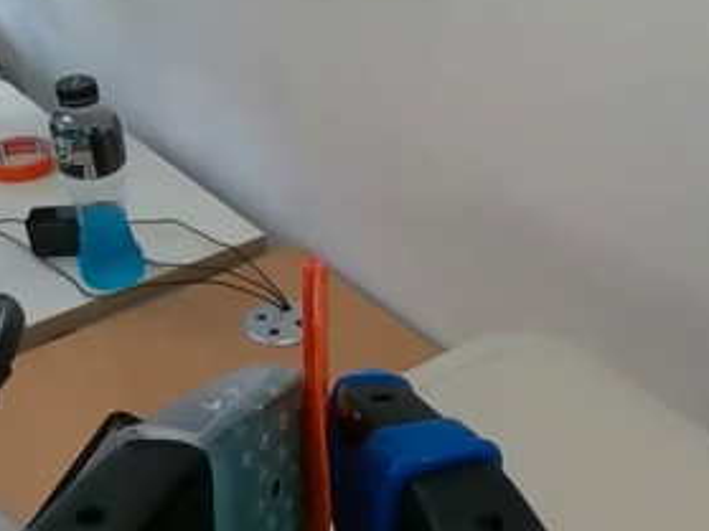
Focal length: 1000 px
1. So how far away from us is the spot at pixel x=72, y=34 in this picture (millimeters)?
around 1469 millimeters
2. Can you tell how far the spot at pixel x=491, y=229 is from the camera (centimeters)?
around 89 centimeters
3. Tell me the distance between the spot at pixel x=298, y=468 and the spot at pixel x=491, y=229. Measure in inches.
around 31 inches
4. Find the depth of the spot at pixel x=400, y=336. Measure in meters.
around 1.03 meters
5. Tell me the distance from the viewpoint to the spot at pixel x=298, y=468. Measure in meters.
around 0.12 meters
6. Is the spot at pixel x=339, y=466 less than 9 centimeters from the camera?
no
